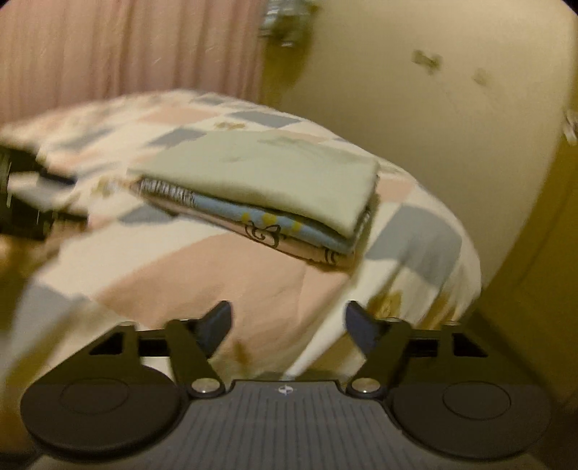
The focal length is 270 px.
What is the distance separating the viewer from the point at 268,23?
54.83 inches

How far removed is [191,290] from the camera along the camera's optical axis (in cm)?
17.3

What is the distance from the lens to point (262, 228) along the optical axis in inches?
8.98

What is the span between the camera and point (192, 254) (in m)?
0.20

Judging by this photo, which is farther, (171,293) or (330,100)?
(330,100)

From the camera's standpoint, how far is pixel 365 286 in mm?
222

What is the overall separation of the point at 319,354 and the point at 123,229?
0.20 meters

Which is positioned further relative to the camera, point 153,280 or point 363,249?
point 363,249

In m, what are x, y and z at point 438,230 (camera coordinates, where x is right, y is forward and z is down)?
(0.196, 0.313, -0.021)

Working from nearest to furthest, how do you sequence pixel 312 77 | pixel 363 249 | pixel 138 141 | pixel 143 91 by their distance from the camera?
pixel 363 249 < pixel 138 141 < pixel 143 91 < pixel 312 77

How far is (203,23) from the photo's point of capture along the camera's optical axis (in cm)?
136.0

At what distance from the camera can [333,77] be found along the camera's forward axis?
1589 mm

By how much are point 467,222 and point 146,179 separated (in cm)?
134.4

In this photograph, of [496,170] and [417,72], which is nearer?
[496,170]

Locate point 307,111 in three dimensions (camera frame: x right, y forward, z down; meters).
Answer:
(0.145, 1.893, -1.035)

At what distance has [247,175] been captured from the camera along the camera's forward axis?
26.2cm

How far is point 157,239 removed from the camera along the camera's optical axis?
0.676ft

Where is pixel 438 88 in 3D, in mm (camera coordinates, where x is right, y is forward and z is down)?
(757, 1037, -794)

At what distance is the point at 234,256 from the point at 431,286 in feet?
0.69

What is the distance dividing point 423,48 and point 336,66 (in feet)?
2.23

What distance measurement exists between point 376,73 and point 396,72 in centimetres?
14.9

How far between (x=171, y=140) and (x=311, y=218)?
372 mm

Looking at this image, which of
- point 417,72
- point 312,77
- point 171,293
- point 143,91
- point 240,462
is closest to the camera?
point 240,462
